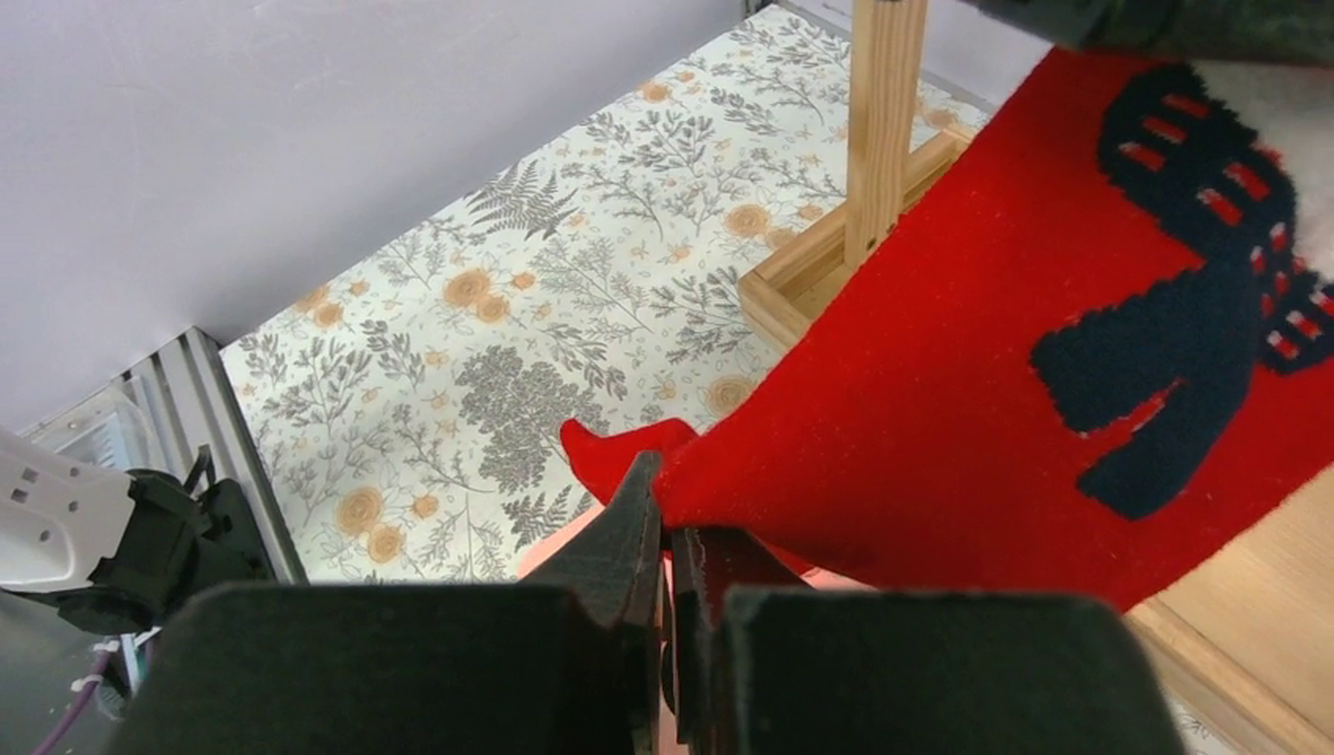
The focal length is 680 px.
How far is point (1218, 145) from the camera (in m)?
0.088
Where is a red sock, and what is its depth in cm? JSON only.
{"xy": [1040, 416], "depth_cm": 10.0}
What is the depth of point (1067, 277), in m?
0.095
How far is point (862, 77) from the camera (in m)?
0.409
